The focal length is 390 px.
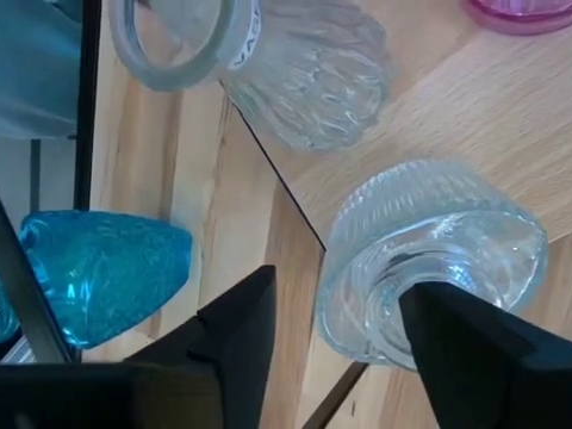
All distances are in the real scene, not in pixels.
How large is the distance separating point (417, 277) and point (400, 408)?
17.4cm

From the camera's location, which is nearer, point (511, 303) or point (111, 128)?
point (511, 303)

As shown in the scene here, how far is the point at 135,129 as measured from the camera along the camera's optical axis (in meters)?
0.314

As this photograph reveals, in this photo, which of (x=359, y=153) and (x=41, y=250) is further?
(x=41, y=250)

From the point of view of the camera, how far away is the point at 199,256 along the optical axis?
0.975 feet

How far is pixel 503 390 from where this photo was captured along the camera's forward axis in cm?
6.1

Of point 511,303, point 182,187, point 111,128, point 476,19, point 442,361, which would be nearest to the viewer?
point 442,361

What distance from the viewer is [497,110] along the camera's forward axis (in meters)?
0.153

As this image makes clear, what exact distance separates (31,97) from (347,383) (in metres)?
0.787

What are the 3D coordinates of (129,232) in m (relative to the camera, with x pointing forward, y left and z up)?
(0.255, 0.101, -0.012)

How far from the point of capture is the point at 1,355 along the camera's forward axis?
14.85 inches

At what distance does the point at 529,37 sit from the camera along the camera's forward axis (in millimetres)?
144

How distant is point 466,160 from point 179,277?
213mm

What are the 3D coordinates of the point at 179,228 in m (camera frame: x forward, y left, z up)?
(0.301, 0.081, -0.010)

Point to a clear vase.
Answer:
[443,255]

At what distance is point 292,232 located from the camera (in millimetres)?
257

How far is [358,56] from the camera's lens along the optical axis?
17.1cm
